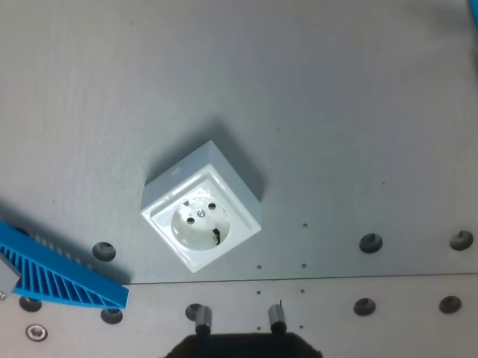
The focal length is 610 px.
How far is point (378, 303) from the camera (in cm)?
51.1
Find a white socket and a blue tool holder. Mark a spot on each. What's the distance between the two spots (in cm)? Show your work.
White socket: pixel (198, 204), depth ≈ 42.6 cm
Blue tool holder: pixel (51, 277), depth ≈ 46.4 cm
Gap across the image ≈ 12.5 cm
Depth gap = 46.4 - 42.6 = 3.8 cm
Straight-line distance = √(gap across the image² + depth gap²) = √(12.5² + 3.8²) = 13.1 cm
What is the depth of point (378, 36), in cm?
40.9
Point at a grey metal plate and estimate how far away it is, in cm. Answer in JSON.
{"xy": [58, 92], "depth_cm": 42.3}
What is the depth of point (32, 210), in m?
0.466
